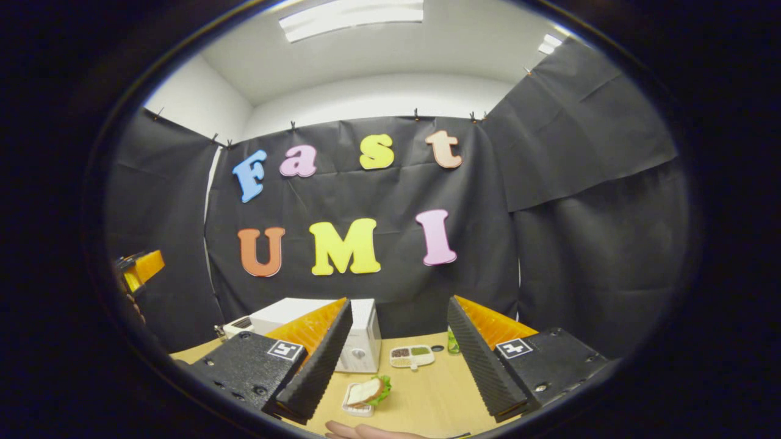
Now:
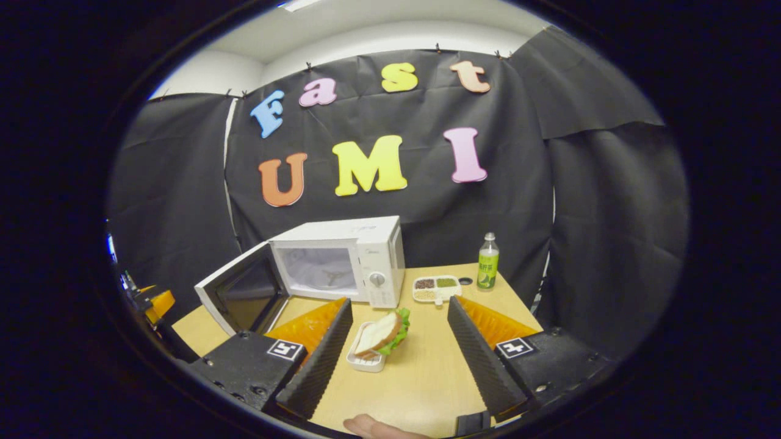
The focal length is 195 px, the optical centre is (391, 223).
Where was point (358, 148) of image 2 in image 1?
[334, 230]
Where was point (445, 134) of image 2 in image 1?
[417, 217]
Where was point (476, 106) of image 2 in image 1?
[448, 183]
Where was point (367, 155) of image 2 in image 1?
[342, 237]
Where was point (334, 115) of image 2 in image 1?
[312, 191]
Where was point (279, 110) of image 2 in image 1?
[261, 174]
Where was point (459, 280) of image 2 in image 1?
[431, 348]
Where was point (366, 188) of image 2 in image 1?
[341, 270]
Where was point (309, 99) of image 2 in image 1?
[290, 168]
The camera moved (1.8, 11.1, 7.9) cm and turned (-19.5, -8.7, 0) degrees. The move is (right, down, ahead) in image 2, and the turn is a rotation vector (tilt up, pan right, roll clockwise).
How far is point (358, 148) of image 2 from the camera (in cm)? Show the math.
In image 1: (334, 230)
Lens distortion: too large to triangulate
Depth ≈ 84.7 cm
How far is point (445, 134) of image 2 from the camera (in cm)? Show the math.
In image 1: (417, 217)
Lens distortion: too large to triangulate
Depth ≈ 76.2 cm
